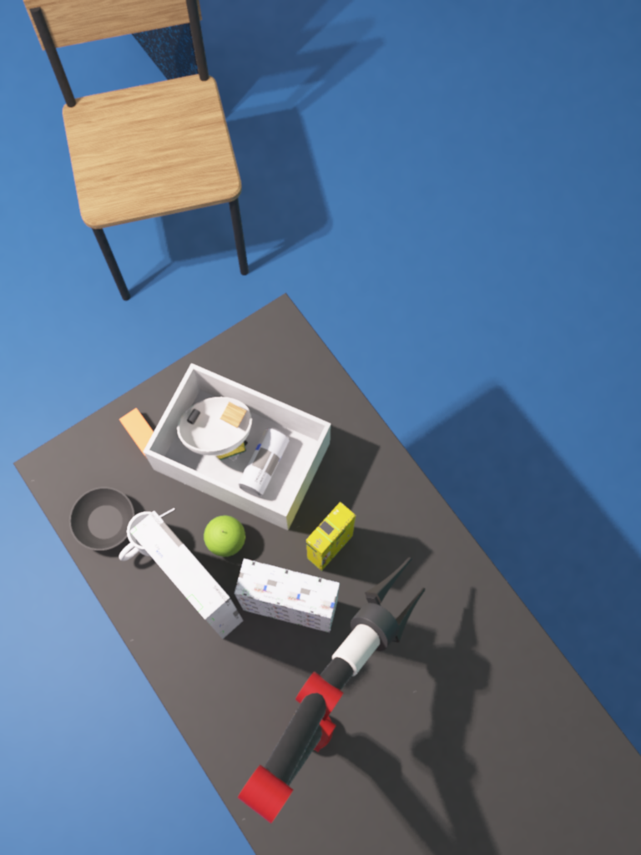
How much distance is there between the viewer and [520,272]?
9.734 feet

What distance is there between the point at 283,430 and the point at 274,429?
0.06 m

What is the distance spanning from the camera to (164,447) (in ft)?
6.12

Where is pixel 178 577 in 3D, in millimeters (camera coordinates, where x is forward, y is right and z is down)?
(1528, -233, 245)

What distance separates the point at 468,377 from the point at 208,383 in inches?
46.69

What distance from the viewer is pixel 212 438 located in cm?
185.2

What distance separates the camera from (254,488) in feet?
5.98

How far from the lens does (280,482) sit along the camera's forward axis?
1878 mm

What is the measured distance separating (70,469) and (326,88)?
1879 mm

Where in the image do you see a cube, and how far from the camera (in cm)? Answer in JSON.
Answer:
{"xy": [233, 414], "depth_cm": 180.3}

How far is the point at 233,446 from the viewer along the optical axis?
1781 millimetres

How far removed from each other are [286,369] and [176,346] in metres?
1.00

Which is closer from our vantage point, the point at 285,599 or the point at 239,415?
the point at 285,599

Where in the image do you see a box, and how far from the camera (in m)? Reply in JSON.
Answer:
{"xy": [287, 595], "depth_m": 1.600}

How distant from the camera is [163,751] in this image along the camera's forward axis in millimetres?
2499

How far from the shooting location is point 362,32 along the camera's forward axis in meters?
3.27

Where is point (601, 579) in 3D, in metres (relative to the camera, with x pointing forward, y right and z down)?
(2.650, 0.797, 0.432)

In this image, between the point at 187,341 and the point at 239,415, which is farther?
the point at 187,341

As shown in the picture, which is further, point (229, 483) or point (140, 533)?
point (229, 483)
